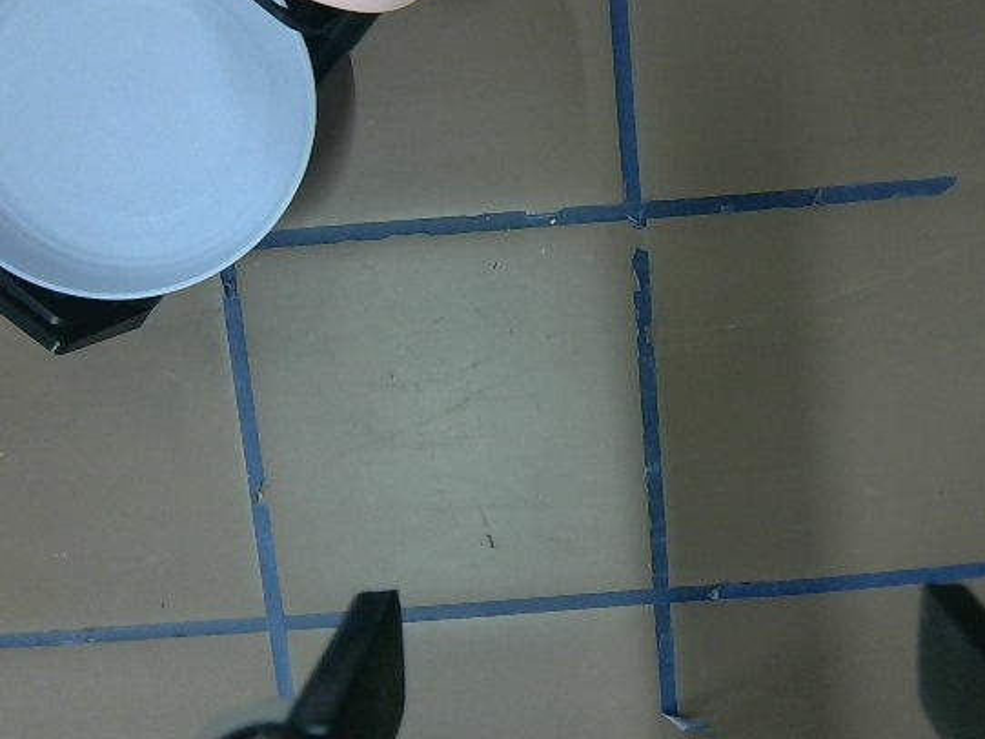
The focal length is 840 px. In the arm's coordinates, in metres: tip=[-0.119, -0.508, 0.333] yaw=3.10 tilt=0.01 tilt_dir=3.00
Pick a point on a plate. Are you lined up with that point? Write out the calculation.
Plate: pixel (159, 97)
Spot straight below the gripper: (606, 337)
Gap right in the picture ≈ -0.240 m
Gap up in the picture ≈ 0.141 m
Picture right, in the arm's axes = (cos(yaw), sin(yaw)) = (cos(3.10), sin(3.10)) = (-0.999, 0.042)
Picture up, in the arm's axes = (-sin(yaw), cos(yaw)) = (-0.042, -0.999)
Move = gap right × picture right + gap up × picture up = -0.240 × (-0.999, 0.042) + 0.141 × (-0.042, -0.999) = (0.234, -0.151) m
Goal = tip + move = (-0.119, -0.508) + (0.234, -0.151) = (0.115, -0.659) m
Length of the move = √(0.234² + (-0.151)²) = 0.278 m
Lined up (within 0.02 m)? 0.278 ≥ 0.02, so no
